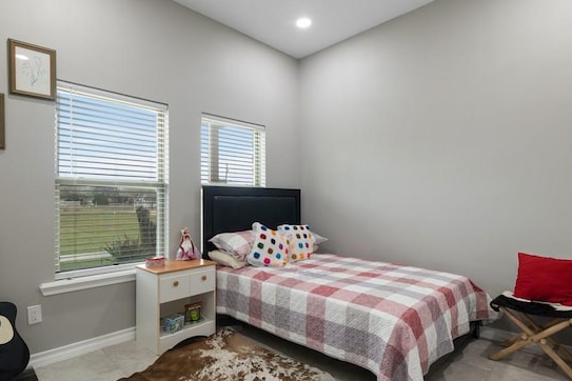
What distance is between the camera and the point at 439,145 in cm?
318

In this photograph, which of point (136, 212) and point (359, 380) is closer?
point (359, 380)

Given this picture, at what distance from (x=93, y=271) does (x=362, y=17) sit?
344 cm

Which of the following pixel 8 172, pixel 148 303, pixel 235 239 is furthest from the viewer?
pixel 235 239

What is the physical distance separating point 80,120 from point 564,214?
374 cm

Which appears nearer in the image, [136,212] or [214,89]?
[136,212]

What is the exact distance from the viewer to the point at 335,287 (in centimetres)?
235

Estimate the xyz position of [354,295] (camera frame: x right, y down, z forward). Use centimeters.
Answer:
(45, 69, 219)

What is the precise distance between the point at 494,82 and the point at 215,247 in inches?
113

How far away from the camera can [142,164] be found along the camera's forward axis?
114 inches

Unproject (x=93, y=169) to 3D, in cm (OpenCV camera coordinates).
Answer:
(-154, -16, 258)

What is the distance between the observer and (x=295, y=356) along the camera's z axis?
2.50m

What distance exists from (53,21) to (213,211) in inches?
75.9

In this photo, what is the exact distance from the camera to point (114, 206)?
2.73 m

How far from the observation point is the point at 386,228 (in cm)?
352

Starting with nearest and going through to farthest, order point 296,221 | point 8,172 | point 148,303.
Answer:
point 8,172
point 148,303
point 296,221

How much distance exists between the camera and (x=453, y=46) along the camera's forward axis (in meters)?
3.12

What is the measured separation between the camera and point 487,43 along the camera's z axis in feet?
9.66

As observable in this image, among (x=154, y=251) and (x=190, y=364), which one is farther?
(x=154, y=251)

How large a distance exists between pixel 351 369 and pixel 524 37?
9.52 feet

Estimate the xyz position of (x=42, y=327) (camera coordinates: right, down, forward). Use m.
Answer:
(-1.73, 0.98, 2.26)

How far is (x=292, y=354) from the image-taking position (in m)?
2.54

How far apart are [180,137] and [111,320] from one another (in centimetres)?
168
